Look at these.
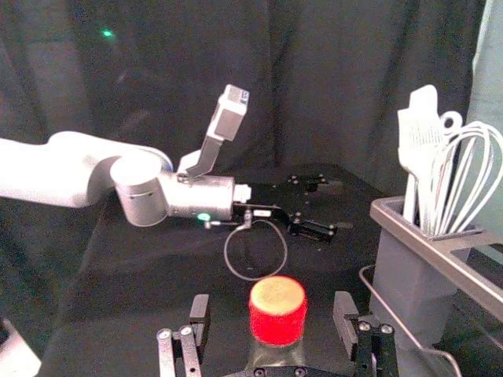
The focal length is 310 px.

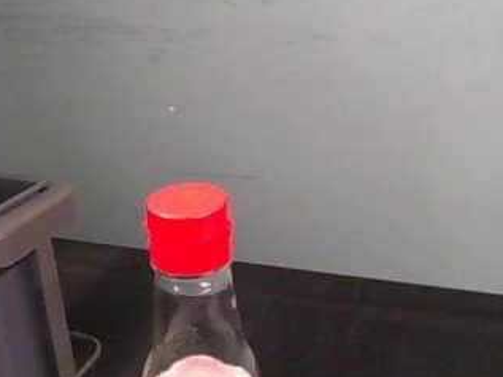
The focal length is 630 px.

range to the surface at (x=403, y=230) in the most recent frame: 81.3 centimeters
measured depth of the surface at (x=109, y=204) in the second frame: 92.8 centimeters
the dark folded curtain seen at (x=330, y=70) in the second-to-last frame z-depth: 77.1 centimeters
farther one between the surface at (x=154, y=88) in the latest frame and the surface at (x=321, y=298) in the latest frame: the surface at (x=154, y=88) in the latest frame
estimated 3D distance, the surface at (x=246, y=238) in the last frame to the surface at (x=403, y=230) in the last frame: 21.4 centimeters
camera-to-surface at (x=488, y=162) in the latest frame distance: 75.1 centimeters
